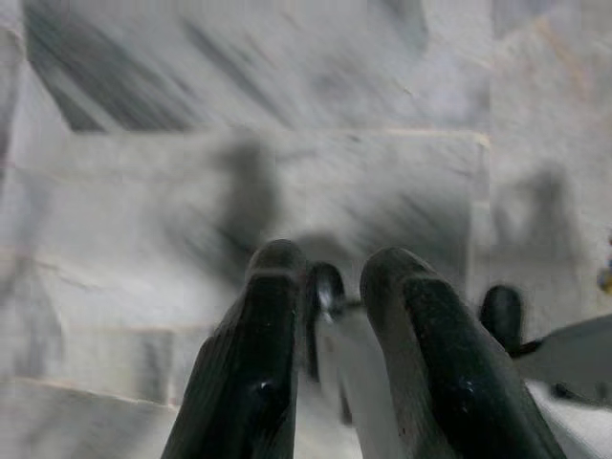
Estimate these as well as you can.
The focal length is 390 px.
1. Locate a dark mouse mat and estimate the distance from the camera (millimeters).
The camera can't see the dark mouse mat from here.
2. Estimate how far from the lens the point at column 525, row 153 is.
664 mm
